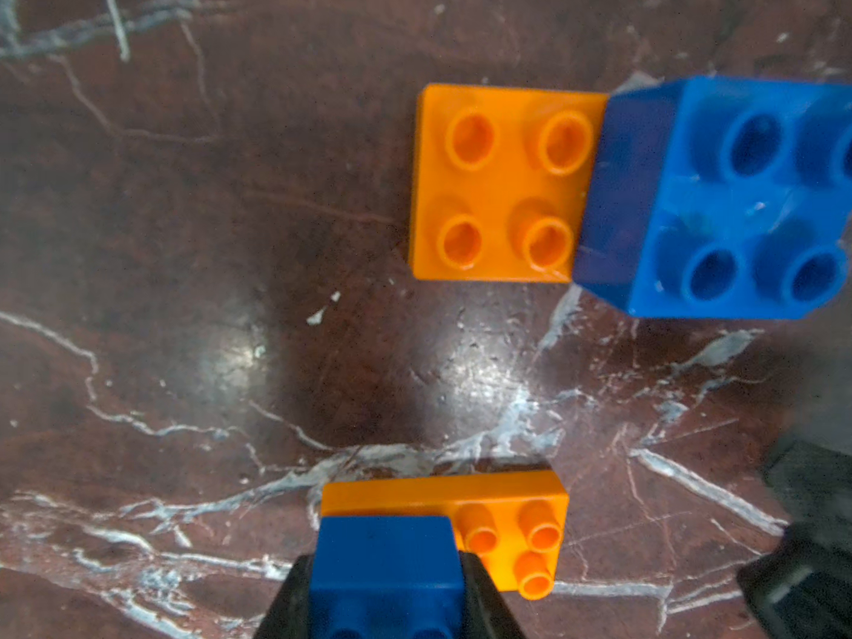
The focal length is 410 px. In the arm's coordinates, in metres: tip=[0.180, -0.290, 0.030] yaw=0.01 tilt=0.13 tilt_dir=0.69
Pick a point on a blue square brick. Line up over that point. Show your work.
Blue square brick: at (382, 543)
Where the gripper would land: (383, 570)
Error right in the picture ≈ 0.000 m
Error up in the picture ≈ 0.009 m
Picture right, in the arm's axes = (cos(yaw), sin(yaw)) = (cos(0.01), sin(0.01)) = (1.000, 0.010)
Picture up, in the arm's axes = (-sin(yaw), cos(yaw)) = (-0.010, 1.000)
Move = error right × picture right + error up × picture up = 0.000 × (1.000, 0.010) + 0.009 × (-0.010, 1.000) = (0.000, 0.009) m
Goal = tip + move = (0.180, -0.290) + (0.000, 0.009) = (0.180, -0.281) m
Length of the move = √(0.000² + 0.009²) = 0.009 m
Lined up before moving (within 0.02 m)? 0.009 < 0.02, so yes
